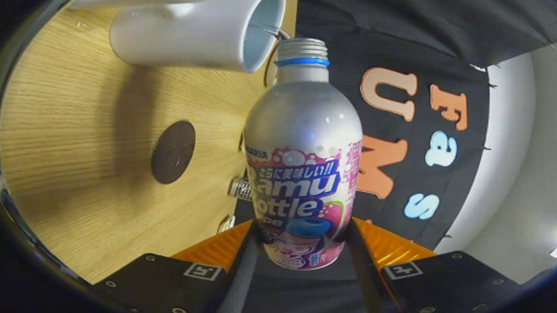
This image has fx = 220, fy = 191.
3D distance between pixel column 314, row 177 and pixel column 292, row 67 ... 61 millimetres
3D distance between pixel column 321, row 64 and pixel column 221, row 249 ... 121 millimetres
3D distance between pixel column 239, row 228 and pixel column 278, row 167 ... 63 millimetres
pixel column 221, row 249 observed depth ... 106 millimetres
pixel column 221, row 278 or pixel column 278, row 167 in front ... pixel column 221, row 278
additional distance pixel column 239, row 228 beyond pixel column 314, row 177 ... 34 millimetres
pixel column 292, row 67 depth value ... 96 millimetres
